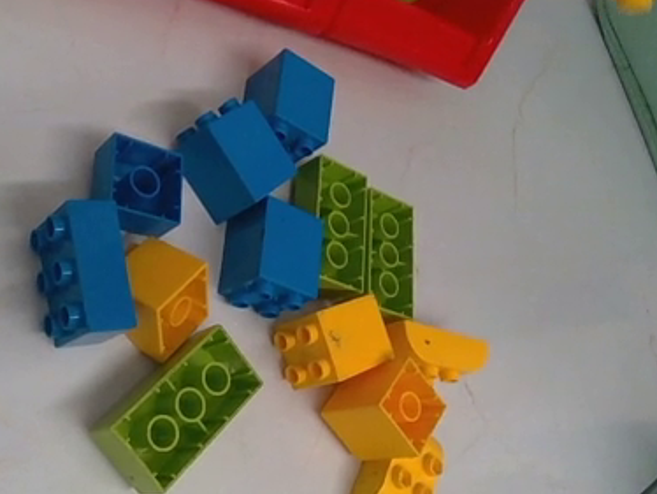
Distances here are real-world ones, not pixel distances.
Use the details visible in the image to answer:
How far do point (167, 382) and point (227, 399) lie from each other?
0.032 meters

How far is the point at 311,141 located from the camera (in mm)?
330

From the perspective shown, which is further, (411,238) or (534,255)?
(534,255)

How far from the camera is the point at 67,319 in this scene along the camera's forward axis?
0.230 m

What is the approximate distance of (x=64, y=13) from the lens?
0.957 ft

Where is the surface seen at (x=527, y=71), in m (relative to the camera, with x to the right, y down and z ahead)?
(0.148, -0.131, 0.555)

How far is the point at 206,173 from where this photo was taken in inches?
11.81

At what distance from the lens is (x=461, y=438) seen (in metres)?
0.387

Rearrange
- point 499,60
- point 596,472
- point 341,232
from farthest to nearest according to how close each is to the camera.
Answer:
point 499,60 → point 596,472 → point 341,232

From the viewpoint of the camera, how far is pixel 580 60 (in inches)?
24.54

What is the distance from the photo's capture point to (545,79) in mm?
571

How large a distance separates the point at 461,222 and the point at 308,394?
6.82 inches

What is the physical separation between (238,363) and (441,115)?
0.250 metres

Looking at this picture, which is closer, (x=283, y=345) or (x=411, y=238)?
(x=283, y=345)

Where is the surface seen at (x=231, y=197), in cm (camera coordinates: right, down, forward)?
(-4.2, -2.1, 29.9)

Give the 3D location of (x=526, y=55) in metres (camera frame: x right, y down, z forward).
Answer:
(0.147, -0.144, 0.560)

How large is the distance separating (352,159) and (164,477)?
21.2 centimetres

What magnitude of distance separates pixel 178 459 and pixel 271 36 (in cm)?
23.0

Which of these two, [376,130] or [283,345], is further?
[376,130]

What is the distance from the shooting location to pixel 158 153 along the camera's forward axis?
279 mm

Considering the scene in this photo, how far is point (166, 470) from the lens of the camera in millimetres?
244

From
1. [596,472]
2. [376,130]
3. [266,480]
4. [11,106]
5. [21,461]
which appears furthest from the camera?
[596,472]

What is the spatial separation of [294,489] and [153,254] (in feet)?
0.405
